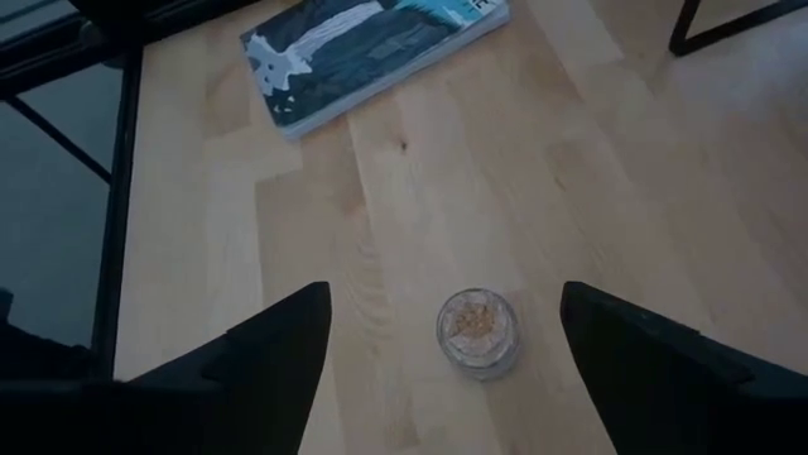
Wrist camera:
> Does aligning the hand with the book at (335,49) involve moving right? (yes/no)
No.
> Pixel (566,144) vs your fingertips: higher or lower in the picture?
Higher.
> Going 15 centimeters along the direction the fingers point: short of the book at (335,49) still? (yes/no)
Yes.
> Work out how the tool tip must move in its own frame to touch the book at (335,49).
Left by 7.4 centimeters; up by 7.7 centimeters; forward by 29.4 centimeters.
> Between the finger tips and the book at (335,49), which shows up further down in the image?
The finger tips.
